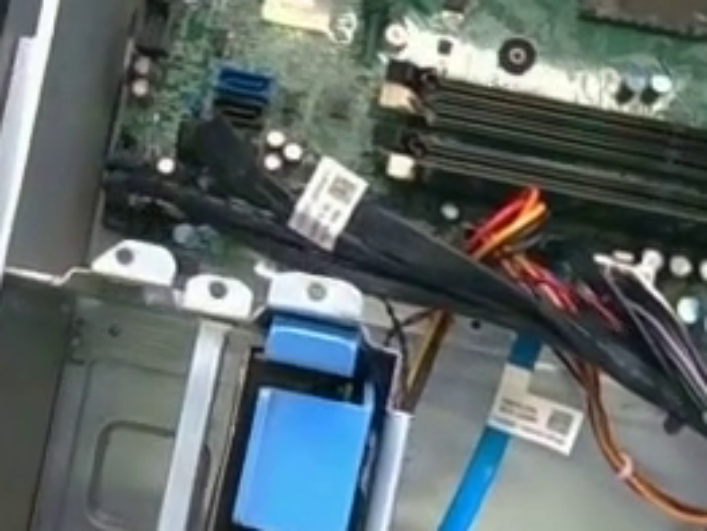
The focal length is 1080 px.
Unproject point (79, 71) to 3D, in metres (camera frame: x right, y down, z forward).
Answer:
(-0.073, -0.052, 0.286)

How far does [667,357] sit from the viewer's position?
0.28 metres

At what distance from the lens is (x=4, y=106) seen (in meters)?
0.19

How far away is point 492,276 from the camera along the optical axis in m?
0.26

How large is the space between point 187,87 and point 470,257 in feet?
0.41

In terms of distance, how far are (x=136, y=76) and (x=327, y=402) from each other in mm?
175

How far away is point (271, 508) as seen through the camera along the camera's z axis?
0.20 meters

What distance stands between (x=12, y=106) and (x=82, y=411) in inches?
7.01

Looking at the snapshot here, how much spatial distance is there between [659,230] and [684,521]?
0.319 ft

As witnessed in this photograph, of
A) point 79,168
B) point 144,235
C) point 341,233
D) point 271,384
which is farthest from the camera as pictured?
point 144,235

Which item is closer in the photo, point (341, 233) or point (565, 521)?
point (341, 233)

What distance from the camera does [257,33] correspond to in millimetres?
344

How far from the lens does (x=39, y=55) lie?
0.19 m

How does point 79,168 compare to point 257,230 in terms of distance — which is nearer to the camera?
point 257,230

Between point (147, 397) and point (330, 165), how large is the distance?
0.412 feet

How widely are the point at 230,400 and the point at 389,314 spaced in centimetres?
8.5

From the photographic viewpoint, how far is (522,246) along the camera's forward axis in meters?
0.28

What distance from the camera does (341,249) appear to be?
0.27 metres

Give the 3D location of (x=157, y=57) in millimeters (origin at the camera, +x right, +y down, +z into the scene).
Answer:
(-62, -66, 341)

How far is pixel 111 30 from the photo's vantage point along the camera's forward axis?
31.7 cm

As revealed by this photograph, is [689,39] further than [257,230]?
Yes

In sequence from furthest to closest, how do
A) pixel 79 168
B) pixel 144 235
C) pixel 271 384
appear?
pixel 144 235, pixel 79 168, pixel 271 384

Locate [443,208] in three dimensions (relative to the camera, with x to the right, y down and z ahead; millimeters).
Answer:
(27, -17, 331)
